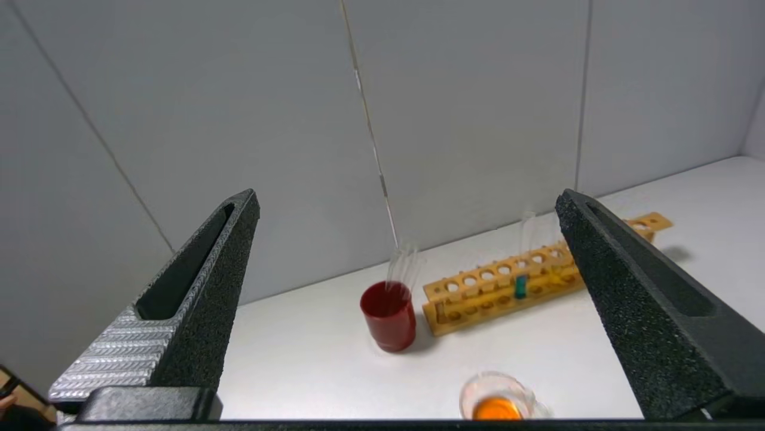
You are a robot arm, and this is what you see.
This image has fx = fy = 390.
Jaw opening for the dark red cup in millimeters? -> 73 mm wide.
Which object has the greater depth, the dark red cup or the yellow liquid? -> Probably the dark red cup.
How long does the dark red cup measure from end to end in millimeters? -> Roughly 112 mm.
